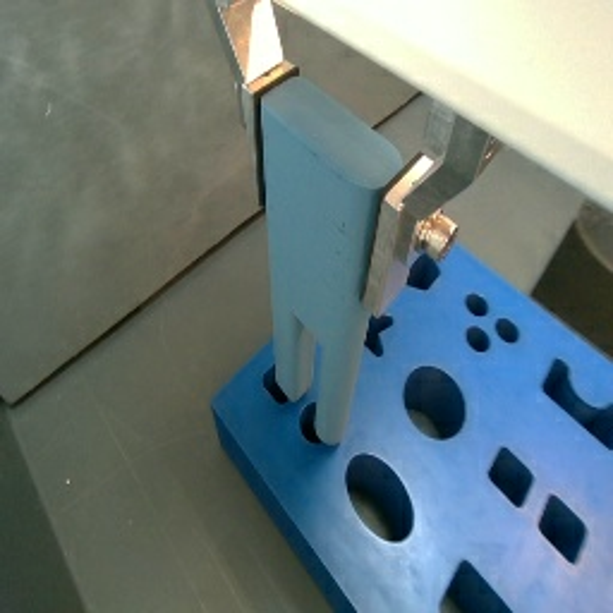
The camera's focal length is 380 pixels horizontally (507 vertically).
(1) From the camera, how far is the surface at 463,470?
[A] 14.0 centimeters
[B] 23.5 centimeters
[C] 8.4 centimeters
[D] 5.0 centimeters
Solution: [B]
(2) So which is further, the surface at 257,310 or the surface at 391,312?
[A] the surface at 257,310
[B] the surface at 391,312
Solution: [A]
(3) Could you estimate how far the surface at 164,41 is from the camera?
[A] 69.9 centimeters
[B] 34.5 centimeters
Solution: [B]
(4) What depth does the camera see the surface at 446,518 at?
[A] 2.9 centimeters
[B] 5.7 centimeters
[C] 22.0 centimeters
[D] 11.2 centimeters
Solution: [C]
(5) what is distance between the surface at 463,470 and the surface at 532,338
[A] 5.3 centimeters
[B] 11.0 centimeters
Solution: [B]
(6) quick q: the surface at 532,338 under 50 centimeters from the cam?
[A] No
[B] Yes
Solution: [B]
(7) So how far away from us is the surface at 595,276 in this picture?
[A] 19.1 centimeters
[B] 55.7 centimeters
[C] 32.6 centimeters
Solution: [C]
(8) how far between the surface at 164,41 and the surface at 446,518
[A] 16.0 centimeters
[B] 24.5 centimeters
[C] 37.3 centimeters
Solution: [C]
